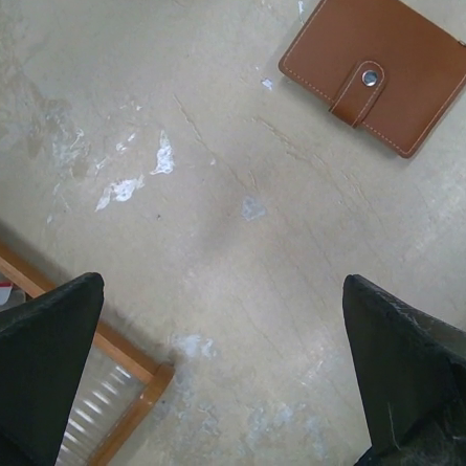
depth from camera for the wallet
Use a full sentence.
The scene depth at the wallet is 254 millimeters.
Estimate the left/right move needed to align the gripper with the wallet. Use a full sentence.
In the left-right direction, the wallet is displaced from the claw by 100 millimeters right.
